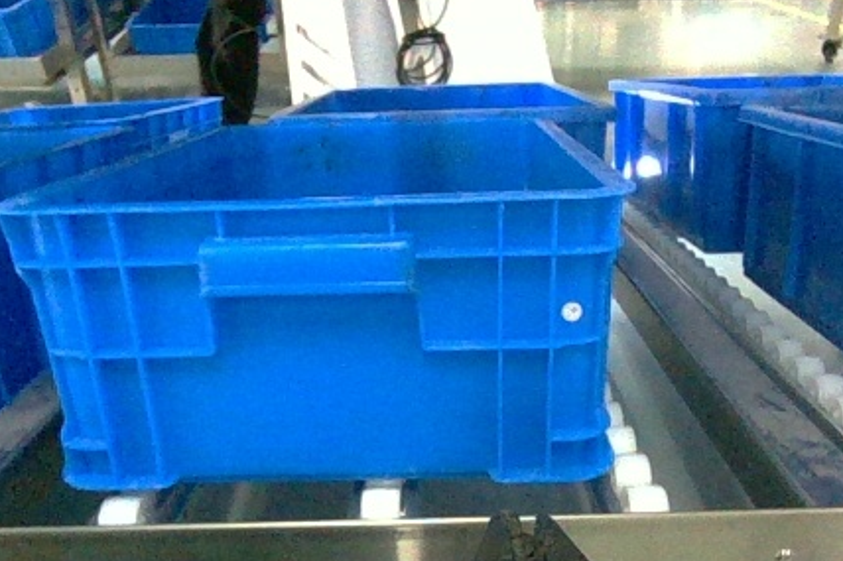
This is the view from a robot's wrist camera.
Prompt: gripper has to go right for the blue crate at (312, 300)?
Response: No.

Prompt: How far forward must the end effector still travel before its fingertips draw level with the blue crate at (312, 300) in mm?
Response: 284 millimeters.

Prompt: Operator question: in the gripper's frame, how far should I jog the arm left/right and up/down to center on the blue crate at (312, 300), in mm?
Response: 77 millimeters to the left, 99 millimeters down.

